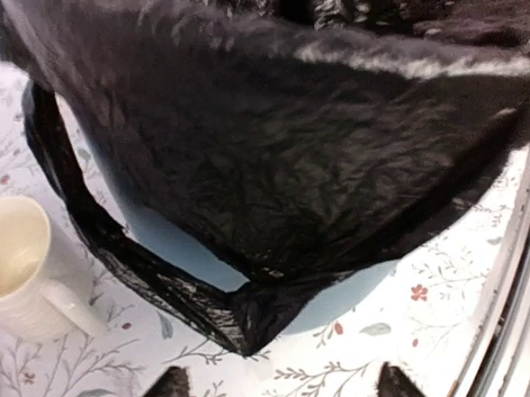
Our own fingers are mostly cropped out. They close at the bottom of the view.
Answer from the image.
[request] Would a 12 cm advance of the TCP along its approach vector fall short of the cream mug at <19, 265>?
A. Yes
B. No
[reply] A.
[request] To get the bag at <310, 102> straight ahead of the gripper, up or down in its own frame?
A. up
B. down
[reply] A.
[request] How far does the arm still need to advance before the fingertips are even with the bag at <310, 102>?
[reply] 0.3 in.
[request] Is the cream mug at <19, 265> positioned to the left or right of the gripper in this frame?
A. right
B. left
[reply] B.
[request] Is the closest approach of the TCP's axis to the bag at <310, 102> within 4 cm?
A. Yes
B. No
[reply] B.
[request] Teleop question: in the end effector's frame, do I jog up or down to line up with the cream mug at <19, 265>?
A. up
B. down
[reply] B.
